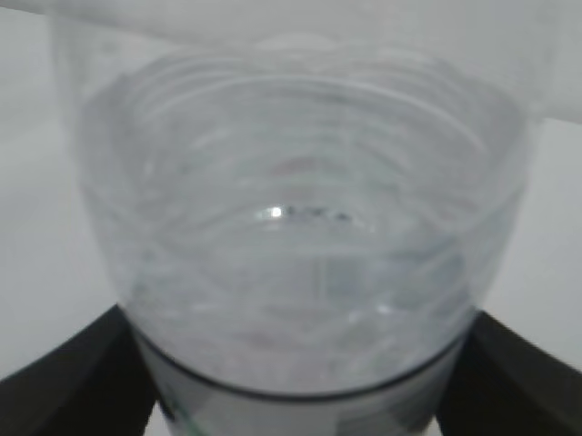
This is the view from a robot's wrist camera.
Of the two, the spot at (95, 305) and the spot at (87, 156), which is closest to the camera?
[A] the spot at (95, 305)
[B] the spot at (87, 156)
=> A
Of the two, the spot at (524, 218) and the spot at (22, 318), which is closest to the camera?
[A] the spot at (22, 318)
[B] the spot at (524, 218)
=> A
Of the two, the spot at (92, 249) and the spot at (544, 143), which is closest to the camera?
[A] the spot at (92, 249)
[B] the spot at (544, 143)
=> A
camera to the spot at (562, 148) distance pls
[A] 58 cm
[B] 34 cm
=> B
